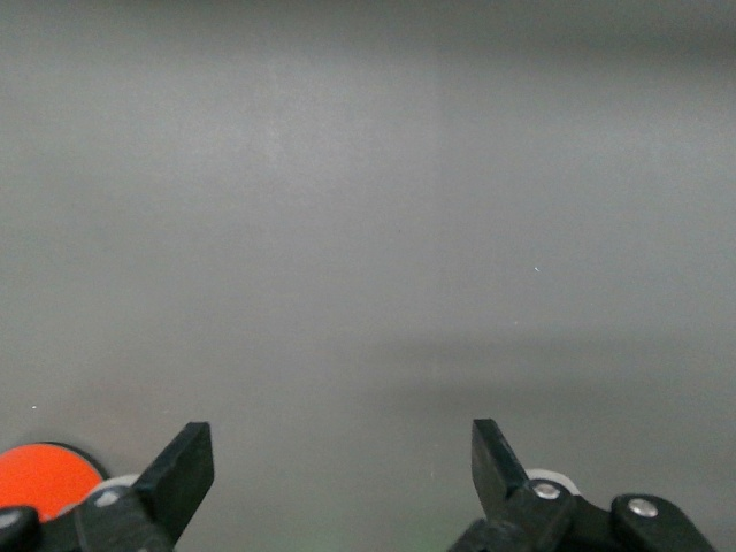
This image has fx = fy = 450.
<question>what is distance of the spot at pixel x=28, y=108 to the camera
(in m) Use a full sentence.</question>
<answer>In camera coordinates, the spot at pixel x=28, y=108 has a depth of 0.563 metres.</answer>
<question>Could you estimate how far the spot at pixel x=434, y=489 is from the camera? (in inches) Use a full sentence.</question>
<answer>In this image, the depth of the spot at pixel x=434, y=489 is roughly 25.2 inches.</answer>
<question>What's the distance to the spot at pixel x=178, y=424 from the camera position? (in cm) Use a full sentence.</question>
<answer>The spot at pixel x=178, y=424 sits 62.2 centimetres from the camera.</answer>
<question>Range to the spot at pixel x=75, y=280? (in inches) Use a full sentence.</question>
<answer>The camera sees the spot at pixel x=75, y=280 at a depth of 23.3 inches.</answer>
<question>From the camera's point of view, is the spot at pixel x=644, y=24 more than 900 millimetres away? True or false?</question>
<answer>false</answer>
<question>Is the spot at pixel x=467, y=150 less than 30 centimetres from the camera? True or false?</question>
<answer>false</answer>
